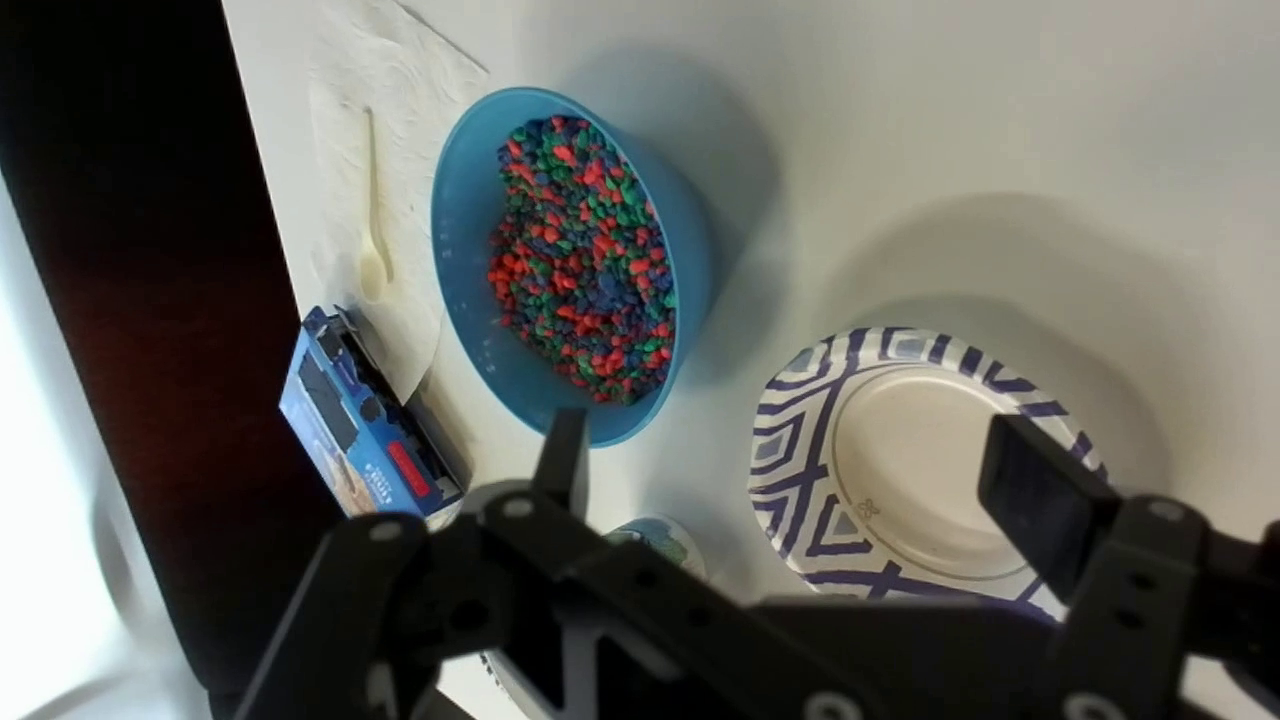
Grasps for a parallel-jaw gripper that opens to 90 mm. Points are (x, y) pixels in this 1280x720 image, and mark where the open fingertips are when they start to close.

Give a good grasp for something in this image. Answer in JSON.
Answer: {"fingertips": [[783, 346], [858, 412]]}

